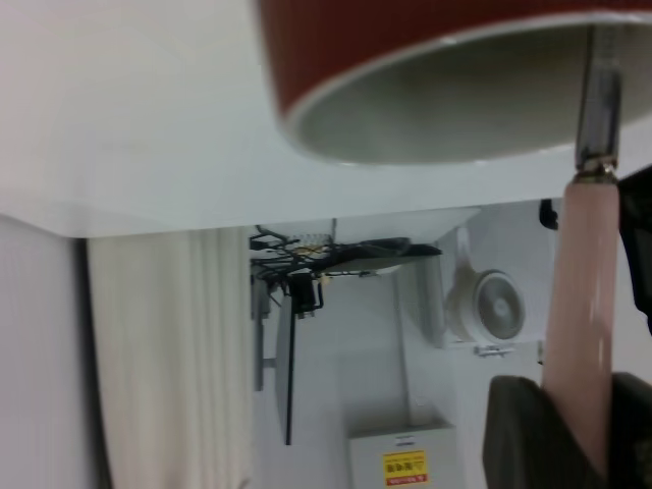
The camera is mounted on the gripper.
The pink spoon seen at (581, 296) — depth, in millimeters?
The pink spoon seen at (581, 296) lies at roughly 110 millimeters from the camera.
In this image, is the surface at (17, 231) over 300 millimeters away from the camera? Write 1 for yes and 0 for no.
1
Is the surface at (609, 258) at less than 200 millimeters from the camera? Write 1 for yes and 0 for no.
1
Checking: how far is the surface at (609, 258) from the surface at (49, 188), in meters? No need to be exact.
Taking depth into account, the surface at (609, 258) and the surface at (49, 188) are 0.45 meters apart.
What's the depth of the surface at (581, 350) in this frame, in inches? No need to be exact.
The surface at (581, 350) appears at a camera distance of 4 inches.
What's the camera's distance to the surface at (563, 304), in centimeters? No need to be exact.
The camera sees the surface at (563, 304) at a depth of 11 centimeters.
